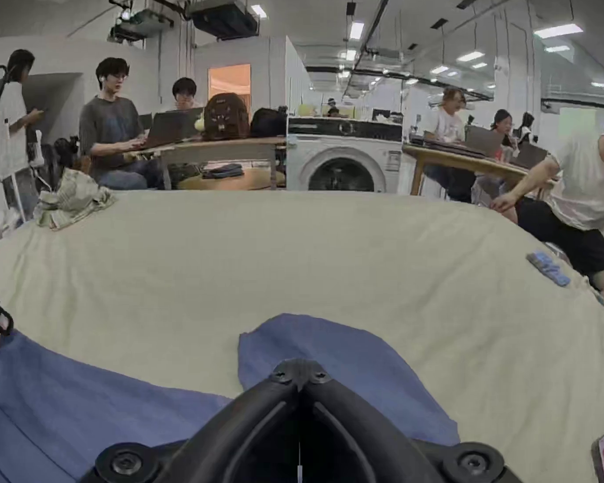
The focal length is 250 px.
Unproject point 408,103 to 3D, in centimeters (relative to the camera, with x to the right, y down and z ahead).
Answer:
(314.2, -407.6, 625.7)

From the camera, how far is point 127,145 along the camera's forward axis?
3.923 ft

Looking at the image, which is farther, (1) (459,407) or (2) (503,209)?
(2) (503,209)

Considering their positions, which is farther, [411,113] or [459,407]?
[411,113]

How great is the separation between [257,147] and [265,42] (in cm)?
550.9

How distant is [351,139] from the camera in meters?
1.14

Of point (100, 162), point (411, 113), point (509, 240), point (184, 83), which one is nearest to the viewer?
point (509, 240)

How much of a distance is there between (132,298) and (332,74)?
25.460ft

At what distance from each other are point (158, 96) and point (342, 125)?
5836 millimetres

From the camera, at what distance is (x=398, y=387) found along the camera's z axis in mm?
210

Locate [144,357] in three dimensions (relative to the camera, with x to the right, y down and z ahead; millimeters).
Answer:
(-184, 134, 232)

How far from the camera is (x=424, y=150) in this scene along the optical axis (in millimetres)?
1103

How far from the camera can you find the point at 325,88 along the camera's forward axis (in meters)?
6.42

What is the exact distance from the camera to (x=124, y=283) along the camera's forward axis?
35.2 centimetres

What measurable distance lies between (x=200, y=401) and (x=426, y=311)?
307 mm

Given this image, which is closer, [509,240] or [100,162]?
[509,240]

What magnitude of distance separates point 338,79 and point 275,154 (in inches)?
261.12

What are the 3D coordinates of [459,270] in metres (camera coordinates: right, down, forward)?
(0.300, 0.053, 0.416)

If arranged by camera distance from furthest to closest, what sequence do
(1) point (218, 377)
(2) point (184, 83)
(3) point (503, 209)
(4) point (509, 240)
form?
1. (2) point (184, 83)
2. (3) point (503, 209)
3. (4) point (509, 240)
4. (1) point (218, 377)

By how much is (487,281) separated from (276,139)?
1.10m

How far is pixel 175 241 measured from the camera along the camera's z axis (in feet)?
1.64

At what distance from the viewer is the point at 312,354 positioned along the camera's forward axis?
9.88 inches

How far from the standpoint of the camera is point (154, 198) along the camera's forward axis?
81.9cm
